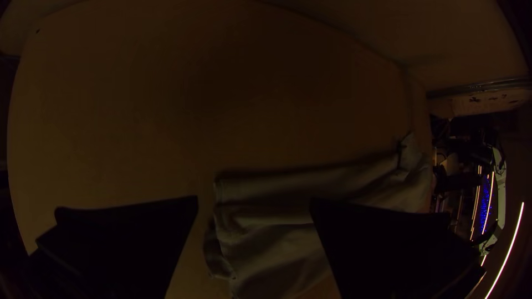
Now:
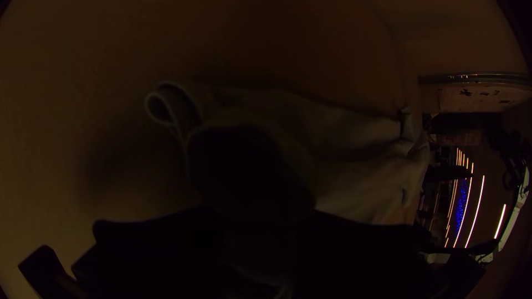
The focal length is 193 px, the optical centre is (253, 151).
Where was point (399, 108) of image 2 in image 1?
[400, 140]
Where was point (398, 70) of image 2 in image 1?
[401, 103]
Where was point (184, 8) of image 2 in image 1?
[244, 127]
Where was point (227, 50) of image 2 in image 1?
[271, 152]
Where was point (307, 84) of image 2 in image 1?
[318, 158]
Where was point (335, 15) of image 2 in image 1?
[341, 87]
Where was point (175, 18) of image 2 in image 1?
[241, 136]
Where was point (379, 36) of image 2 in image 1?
[382, 80]
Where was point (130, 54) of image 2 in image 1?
[221, 164]
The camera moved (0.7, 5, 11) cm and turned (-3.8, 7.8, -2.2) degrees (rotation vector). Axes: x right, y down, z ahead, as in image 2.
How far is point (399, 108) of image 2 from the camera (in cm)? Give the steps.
In image 1: (400, 140)
Lens distortion: too large to triangulate
Depth ≈ 31.3 cm
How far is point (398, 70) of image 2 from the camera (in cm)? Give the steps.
In image 1: (401, 103)
Lens distortion: too large to triangulate
Depth ≈ 32.8 cm
